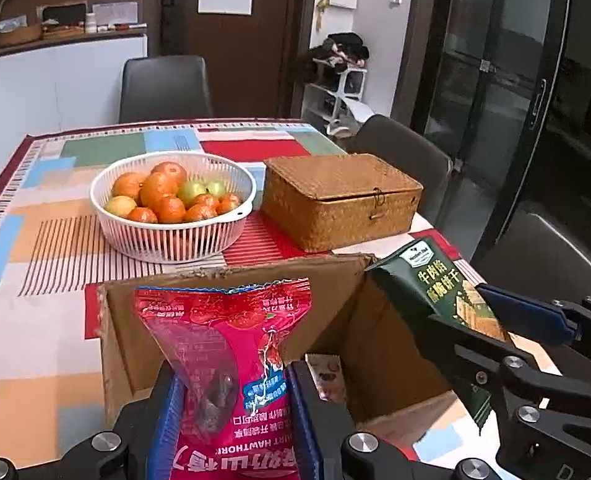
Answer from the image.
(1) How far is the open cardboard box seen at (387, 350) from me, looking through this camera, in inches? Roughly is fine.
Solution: Depth: 13 in.
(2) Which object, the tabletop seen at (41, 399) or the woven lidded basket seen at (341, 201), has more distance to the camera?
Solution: The woven lidded basket is more distant.
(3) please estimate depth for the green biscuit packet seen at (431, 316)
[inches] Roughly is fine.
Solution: Somewhere near 6 in.
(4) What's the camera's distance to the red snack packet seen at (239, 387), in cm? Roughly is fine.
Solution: The camera is 10 cm from the red snack packet seen at (239, 387).
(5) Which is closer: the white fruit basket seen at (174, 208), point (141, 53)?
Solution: It's the white fruit basket seen at (174, 208).
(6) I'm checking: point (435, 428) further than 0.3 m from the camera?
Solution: yes
